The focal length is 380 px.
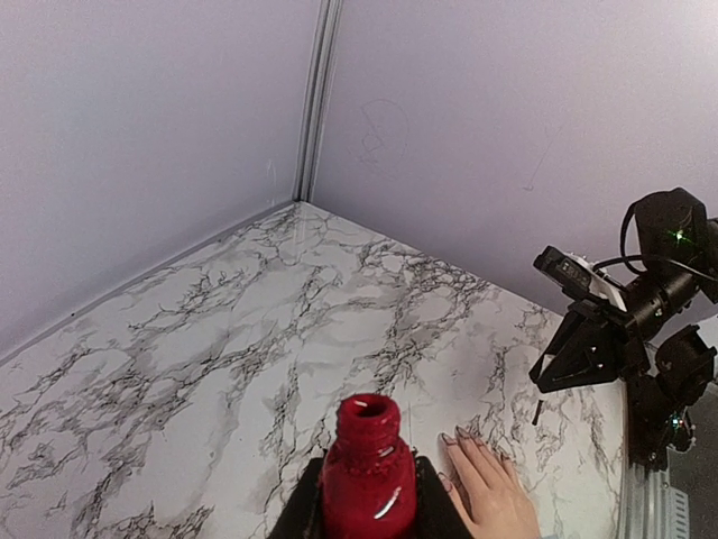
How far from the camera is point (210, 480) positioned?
297 millimetres

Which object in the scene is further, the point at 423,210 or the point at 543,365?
the point at 423,210

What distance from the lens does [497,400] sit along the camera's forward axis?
43.9cm

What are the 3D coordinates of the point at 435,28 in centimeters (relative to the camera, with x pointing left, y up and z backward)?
(-12.2, 43.3, -55.8)

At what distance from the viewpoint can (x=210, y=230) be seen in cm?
63.2

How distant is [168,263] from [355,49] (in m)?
0.516

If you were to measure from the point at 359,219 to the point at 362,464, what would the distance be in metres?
0.763

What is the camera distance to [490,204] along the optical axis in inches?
25.98

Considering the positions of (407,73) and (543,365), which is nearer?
(543,365)

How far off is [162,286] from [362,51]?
1.804ft

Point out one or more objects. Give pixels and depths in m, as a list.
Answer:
- thin dark brush (537, 412): 0.429 m
- small red polish bottle (369, 473): 0.066 m

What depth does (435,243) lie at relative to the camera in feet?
2.454

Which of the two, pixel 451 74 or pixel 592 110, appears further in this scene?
pixel 451 74

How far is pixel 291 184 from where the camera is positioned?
80.0cm

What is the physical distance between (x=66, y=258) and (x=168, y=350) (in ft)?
0.652

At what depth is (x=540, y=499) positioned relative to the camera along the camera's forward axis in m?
0.328

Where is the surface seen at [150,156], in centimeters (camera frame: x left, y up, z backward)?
(30.8, 17.1, -46.4)

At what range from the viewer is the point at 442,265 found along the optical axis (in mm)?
677
